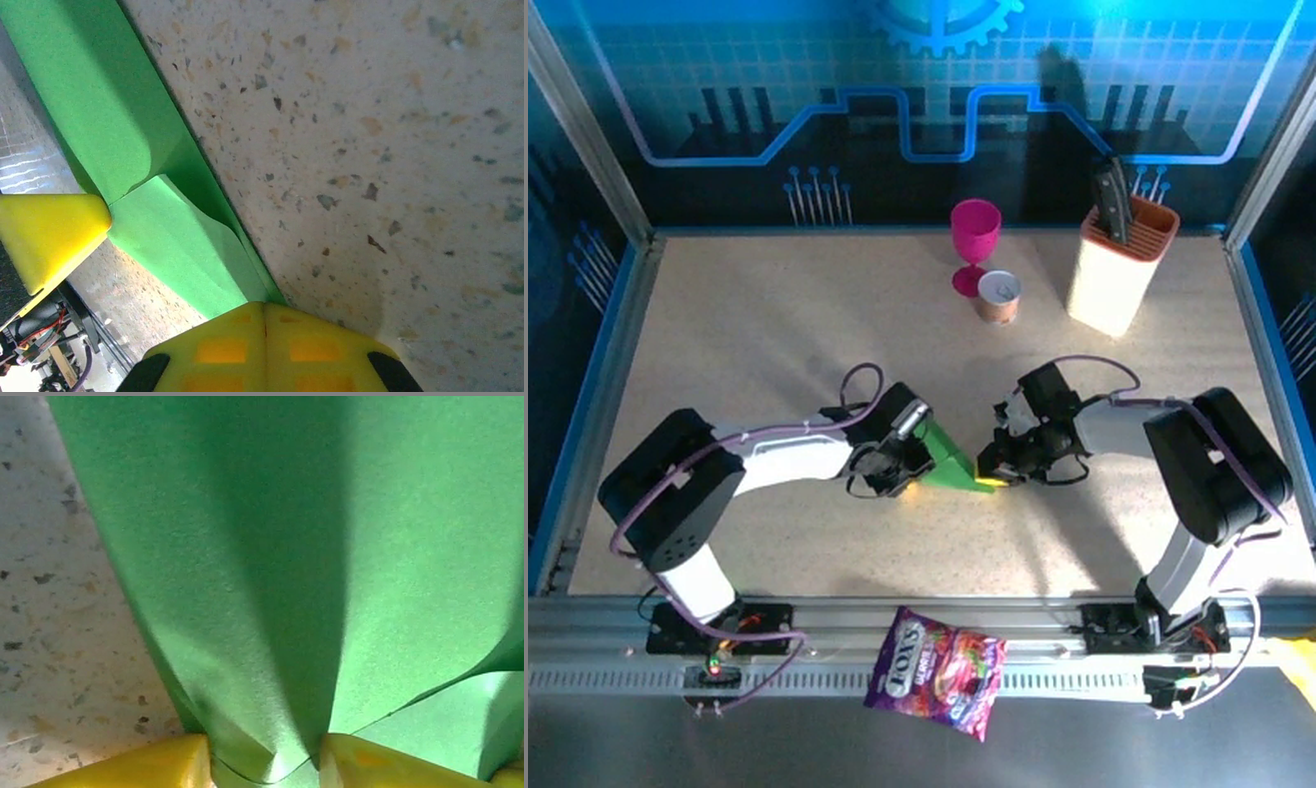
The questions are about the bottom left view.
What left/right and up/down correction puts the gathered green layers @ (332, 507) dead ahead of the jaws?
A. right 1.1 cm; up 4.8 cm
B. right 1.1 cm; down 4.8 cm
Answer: A.
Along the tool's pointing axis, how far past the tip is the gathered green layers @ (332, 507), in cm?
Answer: 0.8 cm
